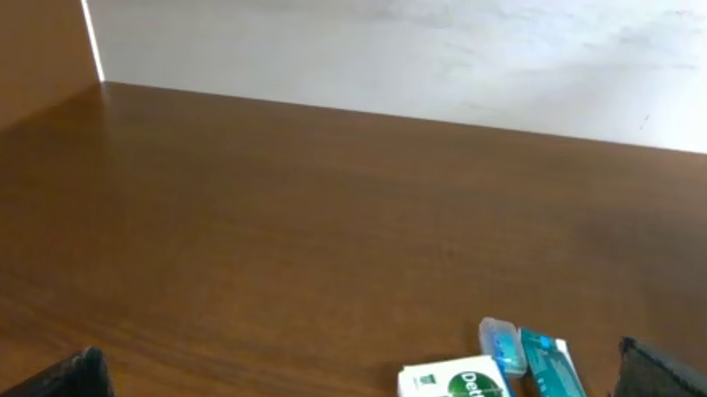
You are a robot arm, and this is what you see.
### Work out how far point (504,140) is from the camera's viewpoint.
Approximately 593 millimeters.

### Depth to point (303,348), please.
Approximately 328 millimeters.

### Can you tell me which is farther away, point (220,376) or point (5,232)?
Point (5,232).

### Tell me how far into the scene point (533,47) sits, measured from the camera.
Approximately 567 millimeters.

